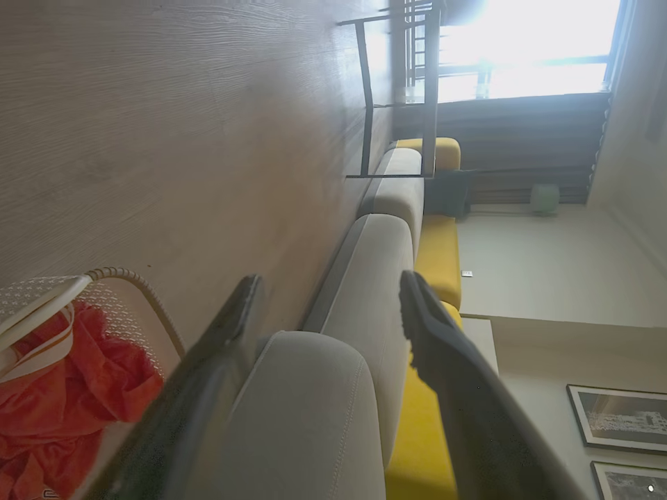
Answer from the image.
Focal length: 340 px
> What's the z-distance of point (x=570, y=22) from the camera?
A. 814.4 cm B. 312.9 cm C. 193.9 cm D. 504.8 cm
B.
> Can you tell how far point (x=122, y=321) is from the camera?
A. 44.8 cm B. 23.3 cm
A.
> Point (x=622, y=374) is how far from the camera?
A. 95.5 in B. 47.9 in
A.
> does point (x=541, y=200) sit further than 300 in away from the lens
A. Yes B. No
B.
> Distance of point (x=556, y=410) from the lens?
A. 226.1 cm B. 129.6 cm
A.
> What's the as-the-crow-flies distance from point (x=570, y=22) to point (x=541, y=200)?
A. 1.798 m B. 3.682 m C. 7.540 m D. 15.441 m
A.
